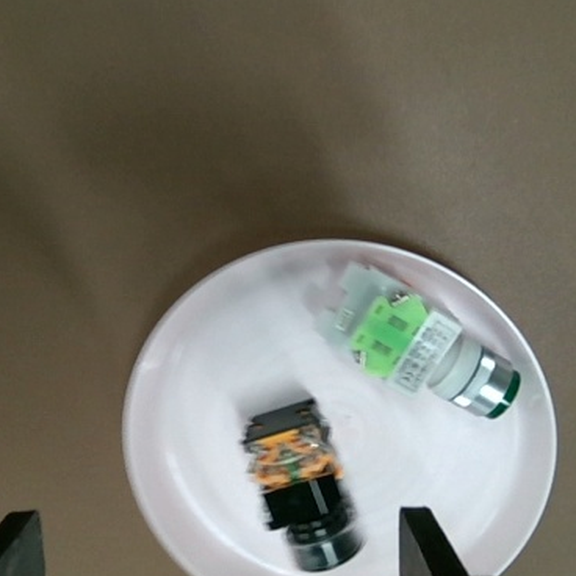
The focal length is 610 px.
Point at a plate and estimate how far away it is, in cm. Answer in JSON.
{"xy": [196, 392], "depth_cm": 27.7}
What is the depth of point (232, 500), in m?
0.288
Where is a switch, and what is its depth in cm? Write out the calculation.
Position in the image: (299, 481)
Opposite edges: (275, 408), (327, 569)
Size in the image = sqrt((327 - 275)^2 + (569 - 408)^2) = 169 px
Real size ≈ 7.1 cm
Depth = focal length * real size / size in the image = 610 * 7.1 / 169 = 25.6 cm
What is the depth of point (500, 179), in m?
0.244
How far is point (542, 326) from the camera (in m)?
0.256
